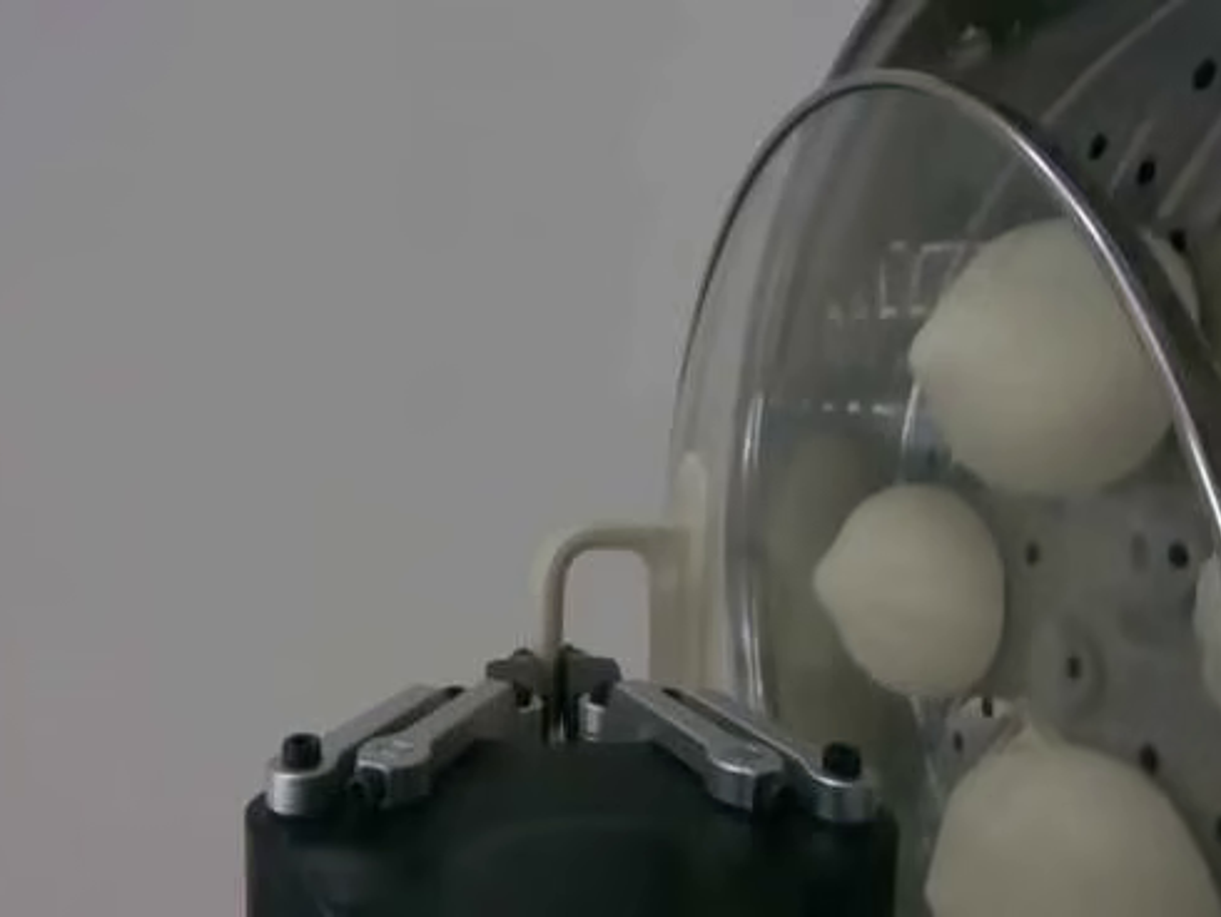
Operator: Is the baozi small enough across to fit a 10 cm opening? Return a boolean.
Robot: true
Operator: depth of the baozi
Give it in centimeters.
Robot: Somewhere near 26.9 cm.
